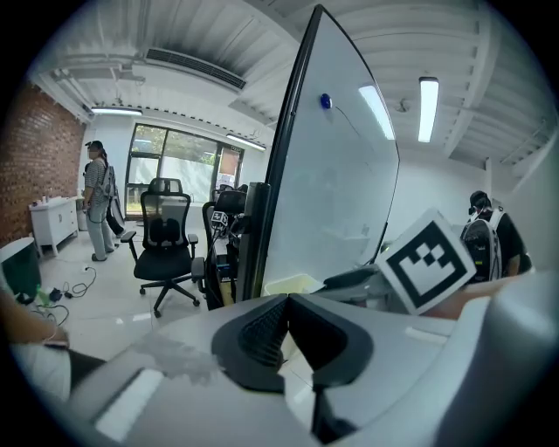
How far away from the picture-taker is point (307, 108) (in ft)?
0.60

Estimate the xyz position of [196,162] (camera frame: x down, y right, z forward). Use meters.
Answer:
(-1.284, -1.755, 2.335)

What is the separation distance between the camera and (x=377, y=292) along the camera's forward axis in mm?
113

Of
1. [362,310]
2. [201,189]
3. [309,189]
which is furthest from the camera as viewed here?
[201,189]

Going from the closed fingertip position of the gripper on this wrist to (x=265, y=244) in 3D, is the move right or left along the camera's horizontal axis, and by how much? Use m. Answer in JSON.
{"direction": "left", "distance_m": 0.032}

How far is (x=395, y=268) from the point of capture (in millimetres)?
94

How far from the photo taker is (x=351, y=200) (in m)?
0.35

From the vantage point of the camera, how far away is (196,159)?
231.2cm

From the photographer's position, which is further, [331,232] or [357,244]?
[357,244]

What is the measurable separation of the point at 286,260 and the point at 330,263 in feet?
0.65

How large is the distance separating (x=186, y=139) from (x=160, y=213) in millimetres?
2034

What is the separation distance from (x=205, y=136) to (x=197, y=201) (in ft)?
4.60

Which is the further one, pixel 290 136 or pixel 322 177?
pixel 322 177

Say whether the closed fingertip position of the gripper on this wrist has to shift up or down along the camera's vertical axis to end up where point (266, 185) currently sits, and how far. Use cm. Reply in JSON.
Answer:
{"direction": "up", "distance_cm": 10.6}

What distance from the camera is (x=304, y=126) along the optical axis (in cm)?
19.0

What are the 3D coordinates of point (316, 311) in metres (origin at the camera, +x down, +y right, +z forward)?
(0.054, 0.022, 0.071)

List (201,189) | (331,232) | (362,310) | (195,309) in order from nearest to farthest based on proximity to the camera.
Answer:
(362,310)
(331,232)
(195,309)
(201,189)

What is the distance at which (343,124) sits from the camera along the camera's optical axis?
0.806 feet

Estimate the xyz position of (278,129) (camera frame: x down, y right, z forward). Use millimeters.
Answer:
(-143, -4, 174)

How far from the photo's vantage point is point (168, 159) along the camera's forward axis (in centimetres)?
194.7

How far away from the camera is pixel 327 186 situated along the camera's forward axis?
270 mm

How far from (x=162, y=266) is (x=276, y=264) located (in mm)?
1319

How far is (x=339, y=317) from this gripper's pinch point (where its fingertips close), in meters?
0.06

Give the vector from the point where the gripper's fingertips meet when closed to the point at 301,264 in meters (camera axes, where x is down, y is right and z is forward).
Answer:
(0.041, 0.039, 0.183)

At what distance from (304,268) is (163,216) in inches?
55.26

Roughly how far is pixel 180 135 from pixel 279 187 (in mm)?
3116

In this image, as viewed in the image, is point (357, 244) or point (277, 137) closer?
point (277, 137)
